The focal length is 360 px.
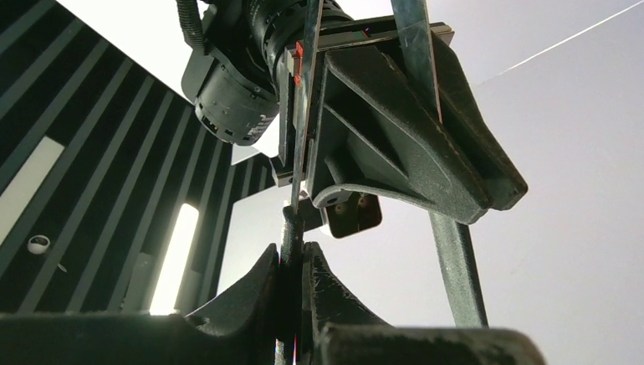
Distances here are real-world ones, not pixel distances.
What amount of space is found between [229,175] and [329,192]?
5.183ft

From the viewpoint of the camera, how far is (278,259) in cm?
12.7

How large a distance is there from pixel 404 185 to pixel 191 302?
4.118ft

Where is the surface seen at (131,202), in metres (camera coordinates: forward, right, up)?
(1.317, -0.710, -0.074)

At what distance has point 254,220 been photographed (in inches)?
39.62

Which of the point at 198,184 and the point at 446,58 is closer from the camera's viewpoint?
the point at 446,58

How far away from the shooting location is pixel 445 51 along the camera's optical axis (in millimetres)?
147

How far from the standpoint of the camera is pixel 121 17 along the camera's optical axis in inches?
24.98

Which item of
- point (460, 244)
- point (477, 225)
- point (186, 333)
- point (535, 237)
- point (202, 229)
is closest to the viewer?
point (186, 333)

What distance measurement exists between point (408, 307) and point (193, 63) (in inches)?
21.60

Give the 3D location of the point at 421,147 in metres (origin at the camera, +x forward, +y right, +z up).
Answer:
(0.126, 0.034, 0.012)

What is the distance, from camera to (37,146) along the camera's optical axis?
1.213 meters

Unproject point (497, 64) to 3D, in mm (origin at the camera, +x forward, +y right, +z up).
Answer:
(813, 391, 264)

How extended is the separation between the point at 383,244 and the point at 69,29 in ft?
5.488

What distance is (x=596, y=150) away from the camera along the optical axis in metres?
0.629

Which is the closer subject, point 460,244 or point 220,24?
point 460,244

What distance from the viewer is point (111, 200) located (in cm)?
127.5

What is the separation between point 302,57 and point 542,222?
63.2 centimetres

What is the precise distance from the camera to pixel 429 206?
131 mm

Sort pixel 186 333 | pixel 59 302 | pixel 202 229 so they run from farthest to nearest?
pixel 202 229 > pixel 59 302 > pixel 186 333

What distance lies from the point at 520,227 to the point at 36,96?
5.369 ft

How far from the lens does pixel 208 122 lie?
0.857 feet
